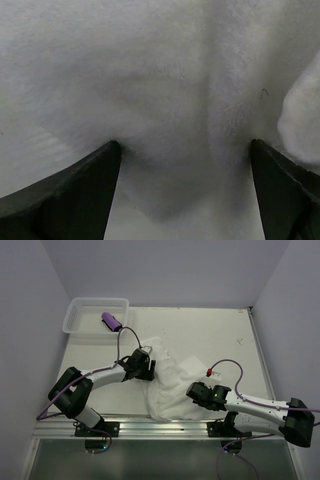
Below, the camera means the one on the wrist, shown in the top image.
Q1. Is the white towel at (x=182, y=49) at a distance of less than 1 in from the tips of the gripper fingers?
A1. No

